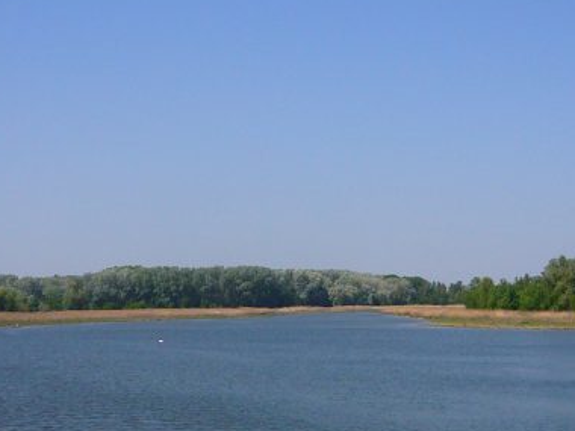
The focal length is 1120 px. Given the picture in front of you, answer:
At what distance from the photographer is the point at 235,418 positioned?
83.8 ft

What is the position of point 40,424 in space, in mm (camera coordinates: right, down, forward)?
(-5326, 4492, 24533)

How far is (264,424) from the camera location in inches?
958

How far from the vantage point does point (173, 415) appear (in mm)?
26239

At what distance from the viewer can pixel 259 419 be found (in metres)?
25.2

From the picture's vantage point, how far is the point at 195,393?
31.6m

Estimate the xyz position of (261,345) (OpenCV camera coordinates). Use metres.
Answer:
(-1.43, 7.10, 61.77)

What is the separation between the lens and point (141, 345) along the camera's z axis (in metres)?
62.5

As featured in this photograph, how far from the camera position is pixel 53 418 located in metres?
25.6

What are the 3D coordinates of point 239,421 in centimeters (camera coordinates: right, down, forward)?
(-104, 453, 2497)

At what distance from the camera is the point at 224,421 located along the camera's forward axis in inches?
985

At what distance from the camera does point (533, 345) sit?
59.3 meters
